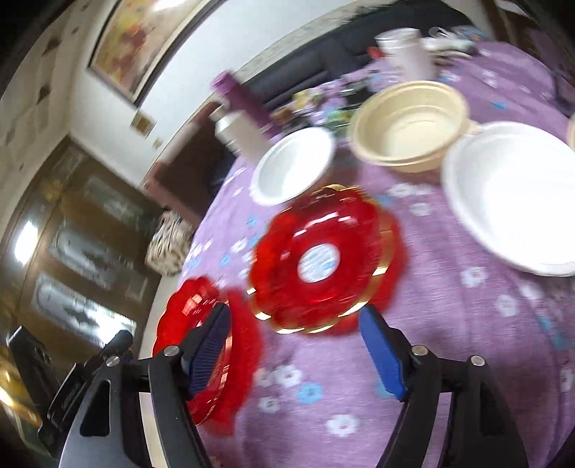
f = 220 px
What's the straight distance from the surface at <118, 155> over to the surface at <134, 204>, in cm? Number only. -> 80.7
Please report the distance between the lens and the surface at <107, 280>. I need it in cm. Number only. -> 211.7
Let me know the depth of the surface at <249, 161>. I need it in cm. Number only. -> 43.5
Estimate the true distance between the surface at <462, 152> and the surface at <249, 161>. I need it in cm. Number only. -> 39.6
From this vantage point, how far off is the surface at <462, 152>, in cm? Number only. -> 13.1
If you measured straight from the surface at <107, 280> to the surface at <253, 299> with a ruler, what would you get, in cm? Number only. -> 305.3
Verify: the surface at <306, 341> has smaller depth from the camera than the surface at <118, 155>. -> Yes.
